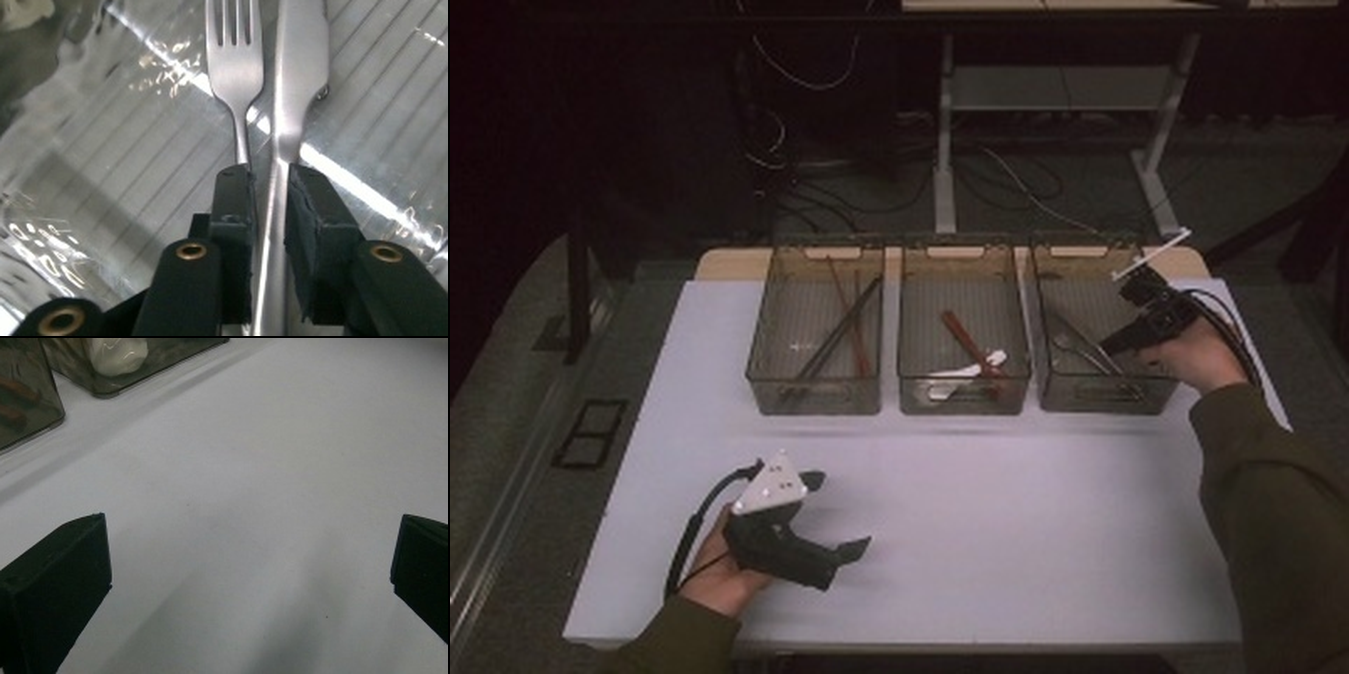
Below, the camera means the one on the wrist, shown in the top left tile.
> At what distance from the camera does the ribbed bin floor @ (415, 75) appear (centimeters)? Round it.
~15 centimeters.
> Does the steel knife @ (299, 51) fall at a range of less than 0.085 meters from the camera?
No.
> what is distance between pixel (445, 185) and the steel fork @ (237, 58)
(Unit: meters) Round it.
~0.10 meters.
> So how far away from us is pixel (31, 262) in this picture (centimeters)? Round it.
~15 centimeters.
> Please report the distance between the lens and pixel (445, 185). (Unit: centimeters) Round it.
~15 centimeters.
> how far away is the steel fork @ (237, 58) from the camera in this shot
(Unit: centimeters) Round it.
~16 centimeters.
